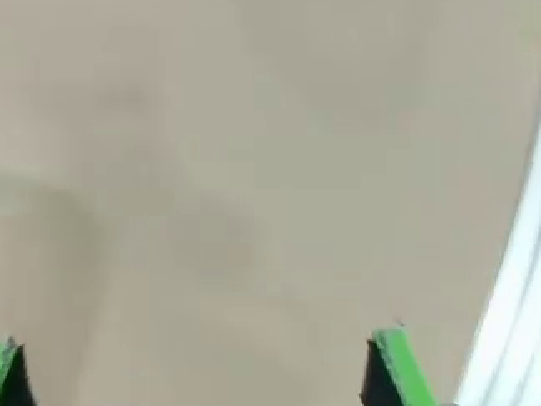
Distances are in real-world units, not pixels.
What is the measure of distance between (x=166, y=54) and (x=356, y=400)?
9.92 inches

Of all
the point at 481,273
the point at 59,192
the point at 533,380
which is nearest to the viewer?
the point at 481,273

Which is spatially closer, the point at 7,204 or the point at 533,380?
the point at 7,204

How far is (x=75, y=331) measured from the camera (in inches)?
14.94

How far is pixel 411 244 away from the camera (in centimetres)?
36.5

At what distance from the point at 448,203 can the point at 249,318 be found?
142 mm

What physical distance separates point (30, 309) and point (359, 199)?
0.229 m

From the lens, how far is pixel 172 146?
14.91 inches

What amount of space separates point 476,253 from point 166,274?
0.195 metres

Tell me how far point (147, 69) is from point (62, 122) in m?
0.068

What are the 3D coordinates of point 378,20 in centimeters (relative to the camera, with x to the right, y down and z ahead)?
(7.0, -11.5, 37.1)

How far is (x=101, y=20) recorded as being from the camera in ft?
1.269

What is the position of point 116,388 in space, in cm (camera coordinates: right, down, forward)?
(-10.0, 12.3, 37.6)

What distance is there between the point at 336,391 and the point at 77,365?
170 millimetres

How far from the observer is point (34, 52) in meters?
0.390

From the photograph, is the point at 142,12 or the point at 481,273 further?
the point at 142,12

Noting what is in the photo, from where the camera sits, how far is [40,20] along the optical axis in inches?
15.38

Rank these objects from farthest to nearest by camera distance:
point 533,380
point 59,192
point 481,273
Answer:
point 533,380
point 59,192
point 481,273

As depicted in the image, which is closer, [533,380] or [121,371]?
[121,371]

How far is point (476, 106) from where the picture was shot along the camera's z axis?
0.364m

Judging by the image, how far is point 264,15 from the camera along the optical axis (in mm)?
378

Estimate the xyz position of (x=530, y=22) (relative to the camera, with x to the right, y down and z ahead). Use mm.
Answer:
(174, -117, 363)

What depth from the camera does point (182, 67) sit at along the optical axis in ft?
1.249
